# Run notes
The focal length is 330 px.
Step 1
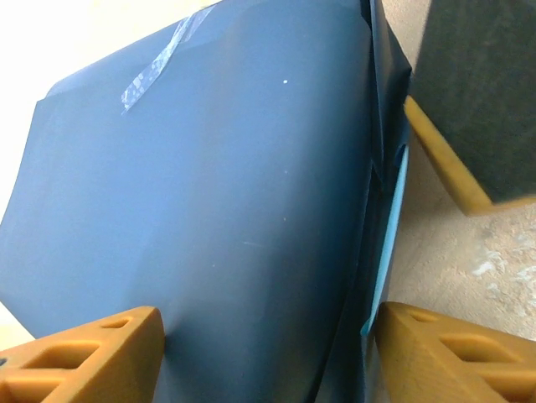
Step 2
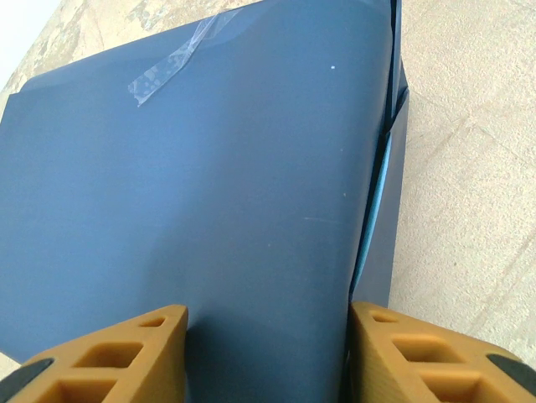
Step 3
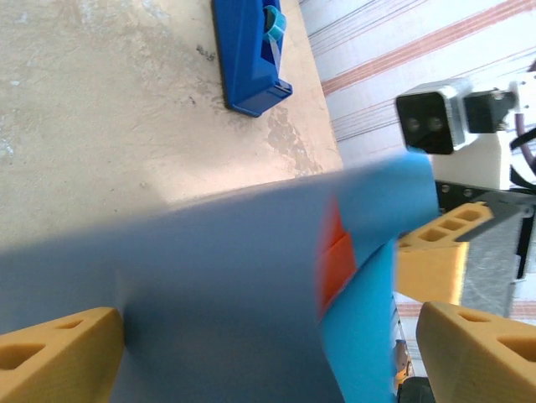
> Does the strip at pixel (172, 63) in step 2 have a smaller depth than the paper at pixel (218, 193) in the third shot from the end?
no
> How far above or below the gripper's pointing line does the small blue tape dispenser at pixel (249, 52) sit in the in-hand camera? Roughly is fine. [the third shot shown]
up 59mm
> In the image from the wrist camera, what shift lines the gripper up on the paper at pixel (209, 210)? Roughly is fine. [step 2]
left 17mm and up 26mm
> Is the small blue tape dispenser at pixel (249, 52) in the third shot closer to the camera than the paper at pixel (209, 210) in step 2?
no
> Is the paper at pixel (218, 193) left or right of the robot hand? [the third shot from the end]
left
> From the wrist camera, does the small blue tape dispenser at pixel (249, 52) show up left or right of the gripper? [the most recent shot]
left
